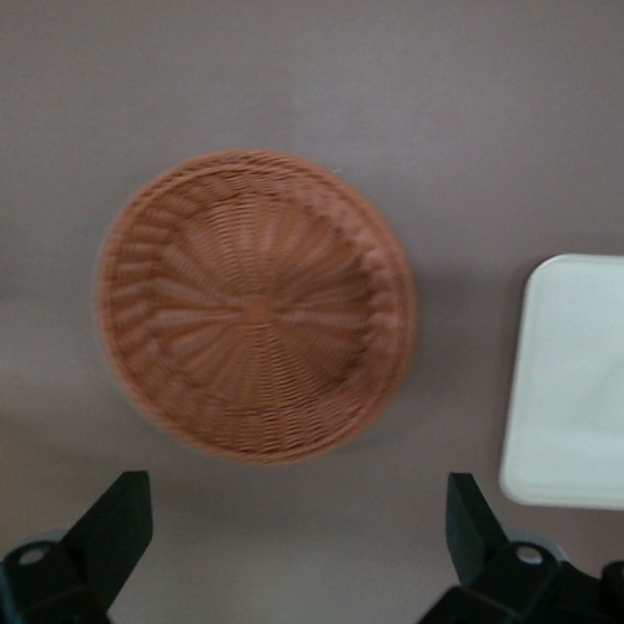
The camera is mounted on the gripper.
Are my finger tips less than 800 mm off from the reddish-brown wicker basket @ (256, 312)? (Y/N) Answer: Y
